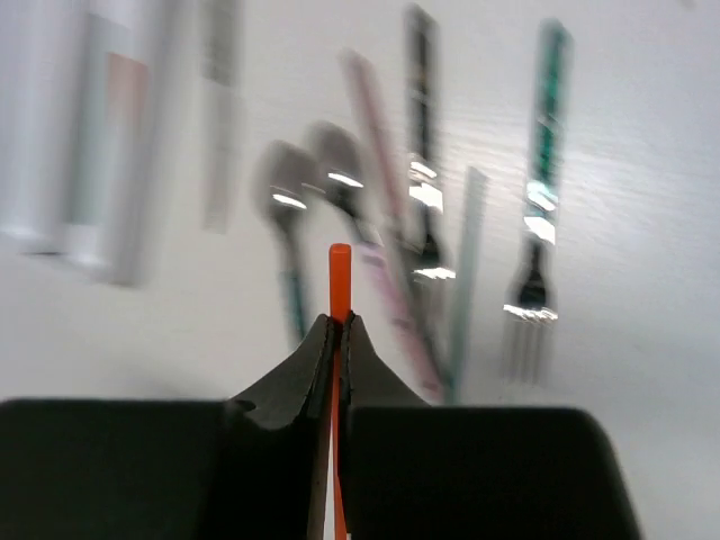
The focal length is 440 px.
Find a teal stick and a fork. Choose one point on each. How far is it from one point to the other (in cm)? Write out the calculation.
Teal stick: at (461, 315), depth ≈ 29.8 cm
Fork: at (531, 309), depth ≈ 28.1 cm
Offset in the image plane ≈ 4.1 cm
Depth offset = 29.8 - 28.1 = 1.7 cm
Total distance = sqrt(offset in the image plane^2 + depth offset^2) = sqrt(4.1^2 + 1.7^2) = 4.4 cm
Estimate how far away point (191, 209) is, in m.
0.384
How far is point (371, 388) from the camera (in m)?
0.086
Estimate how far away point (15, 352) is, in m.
0.491
